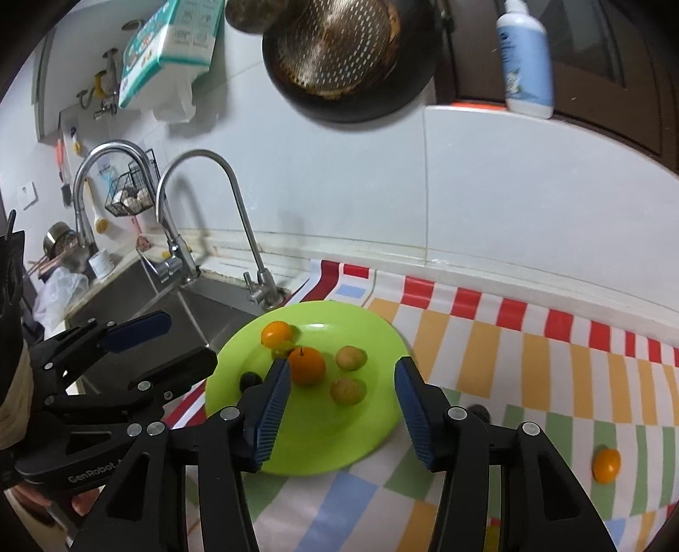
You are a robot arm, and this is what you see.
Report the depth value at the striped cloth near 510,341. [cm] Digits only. 26.1
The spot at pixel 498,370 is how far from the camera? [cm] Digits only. 23.2
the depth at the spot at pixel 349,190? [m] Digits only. 0.349
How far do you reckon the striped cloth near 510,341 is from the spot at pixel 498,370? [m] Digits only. 0.051
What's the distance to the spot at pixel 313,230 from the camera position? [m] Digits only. 0.421
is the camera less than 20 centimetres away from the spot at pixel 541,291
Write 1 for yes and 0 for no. 0
